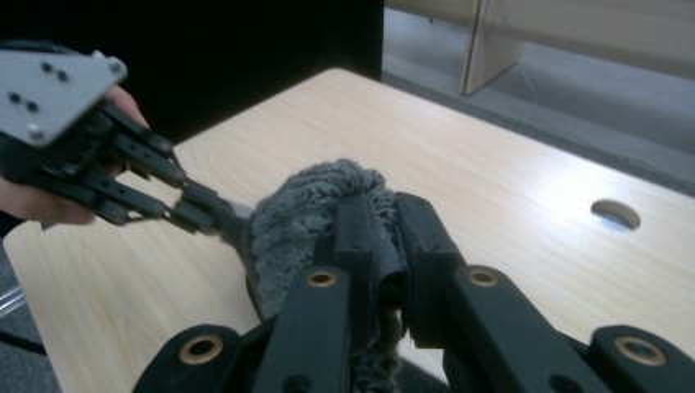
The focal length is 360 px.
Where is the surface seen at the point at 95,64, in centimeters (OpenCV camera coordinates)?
(-13.6, -7.1, 19.1)

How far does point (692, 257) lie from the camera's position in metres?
0.361

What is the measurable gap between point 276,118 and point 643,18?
1.451m

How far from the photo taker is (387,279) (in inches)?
3.39

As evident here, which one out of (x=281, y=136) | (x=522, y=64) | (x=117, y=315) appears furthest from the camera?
(x=522, y=64)

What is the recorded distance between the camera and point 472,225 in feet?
1.342

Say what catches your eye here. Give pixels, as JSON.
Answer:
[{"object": "bunched ribbed cuff", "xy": [313, 203]}]

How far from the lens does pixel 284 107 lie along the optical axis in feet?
2.051

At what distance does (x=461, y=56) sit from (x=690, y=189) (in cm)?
131.6

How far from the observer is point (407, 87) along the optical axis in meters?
1.969

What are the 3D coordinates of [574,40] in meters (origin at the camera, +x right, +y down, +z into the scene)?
(0.944, -0.648, 1.466)

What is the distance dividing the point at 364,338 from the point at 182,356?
37 mm

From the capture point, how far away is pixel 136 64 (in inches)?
31.52

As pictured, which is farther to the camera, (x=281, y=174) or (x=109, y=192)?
(x=281, y=174)

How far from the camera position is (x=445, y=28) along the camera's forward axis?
7.624ft

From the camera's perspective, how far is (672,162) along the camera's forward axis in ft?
4.562

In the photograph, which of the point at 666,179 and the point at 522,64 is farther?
the point at 522,64

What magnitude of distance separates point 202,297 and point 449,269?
34.5 cm
